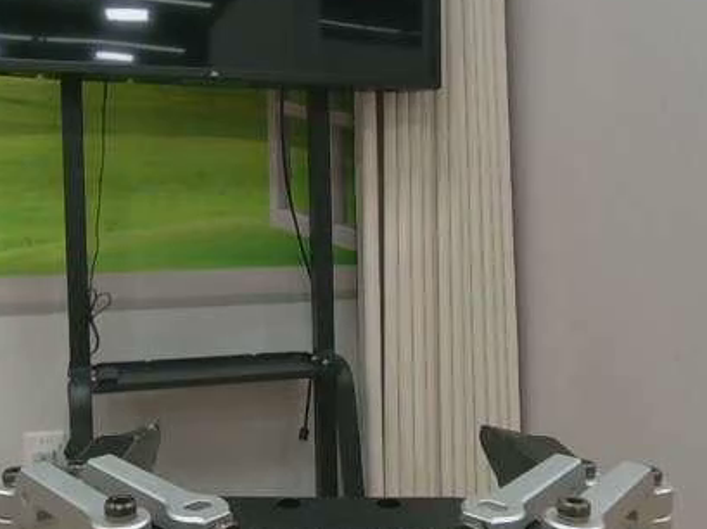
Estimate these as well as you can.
What depth would a depth sensor at the camera report for pixel (45, 431) (feet)? Answer in JSON.
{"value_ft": 4.7}
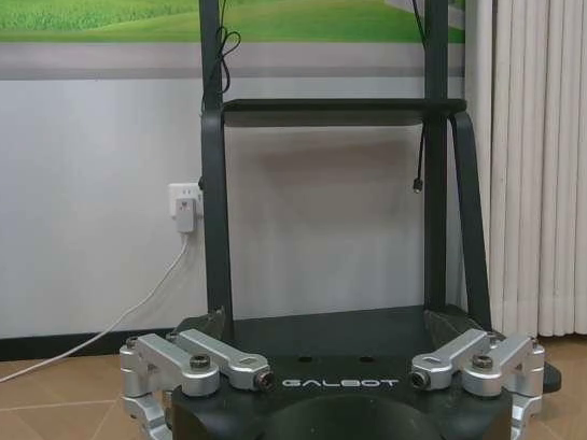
What depth would a depth sensor at the camera report for pixel (147, 141) (feet)? Answer in JSON.
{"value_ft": 3.5}
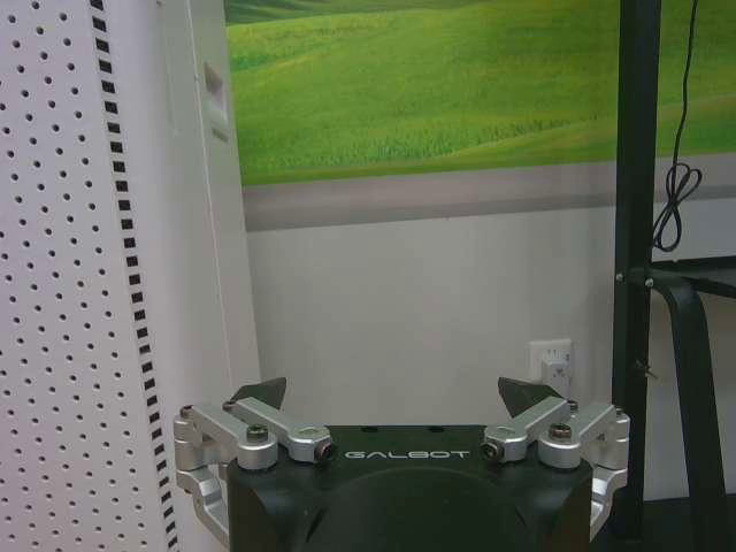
What depth would a depth sensor at the camera report for pixel (53, 510) (feet)? Answer in JSON.
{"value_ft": 1.2}
